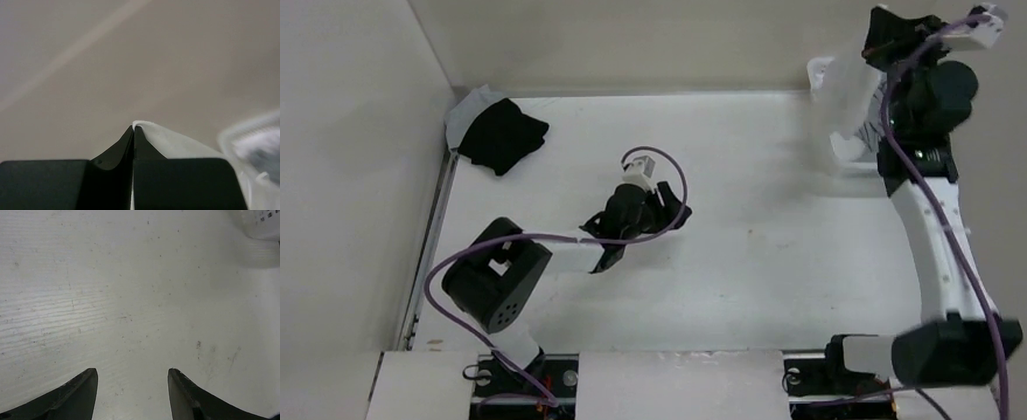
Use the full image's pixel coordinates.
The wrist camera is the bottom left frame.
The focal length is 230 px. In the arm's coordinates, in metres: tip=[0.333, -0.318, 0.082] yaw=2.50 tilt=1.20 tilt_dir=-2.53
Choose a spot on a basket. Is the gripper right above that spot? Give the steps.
Basket: at (274, 217)
Spot straight below the gripper: (85, 379)
Gap right in the image: about 0.290 m
Gap up in the image: about 0.273 m
Image right, in the arm's axes = (cos(yaw), sin(yaw)) = (cos(2.50), sin(2.50)) = (-0.801, 0.598)
Image up, in the arm's axes = (-sin(yaw), cos(yaw)) = (-0.598, -0.801)
Move = gap right * image right + gap up * image up = 0.290 * (-0.801, 0.598) + 0.273 * (-0.598, -0.801) = (-0.396, -0.045) m
Goal = tip + move = (0.333, -0.318) + (-0.396, -0.045) = (-0.063, -0.363) m
Length of the move = sqrt((-0.396)^2 + (-0.045)^2) = 0.399 m
Lined up (within 0.02 m)? 0.399 >= 0.02, so no
